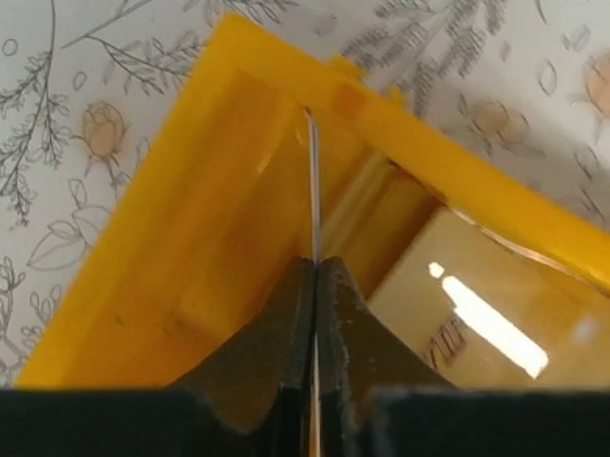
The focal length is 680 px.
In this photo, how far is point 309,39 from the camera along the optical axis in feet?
0.728

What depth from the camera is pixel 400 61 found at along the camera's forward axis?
0.217m

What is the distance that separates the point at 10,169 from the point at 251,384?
20.5cm

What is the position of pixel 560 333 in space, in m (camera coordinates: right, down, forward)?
(0.077, 0.031, 0.203)

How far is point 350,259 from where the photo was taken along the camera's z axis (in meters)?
0.222

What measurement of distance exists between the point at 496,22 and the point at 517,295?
0.085 metres

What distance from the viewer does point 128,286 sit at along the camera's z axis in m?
0.171

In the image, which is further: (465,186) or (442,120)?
(442,120)

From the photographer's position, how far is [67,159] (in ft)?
0.809

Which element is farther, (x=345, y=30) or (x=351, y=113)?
(x=345, y=30)

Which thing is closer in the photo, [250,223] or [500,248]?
[500,248]

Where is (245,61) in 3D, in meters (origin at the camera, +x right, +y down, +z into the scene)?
(-0.013, -0.038, 0.150)

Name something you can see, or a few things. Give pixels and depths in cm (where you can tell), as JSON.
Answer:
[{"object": "tan-gold card", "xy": [503, 323], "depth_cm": 20.4}, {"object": "thin credit card", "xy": [311, 173]}]

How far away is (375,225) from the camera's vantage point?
21.9 cm

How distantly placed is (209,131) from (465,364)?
0.108 m

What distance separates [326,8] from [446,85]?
4.7cm

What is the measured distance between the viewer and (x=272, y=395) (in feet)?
0.251

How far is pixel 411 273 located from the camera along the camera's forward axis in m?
0.202
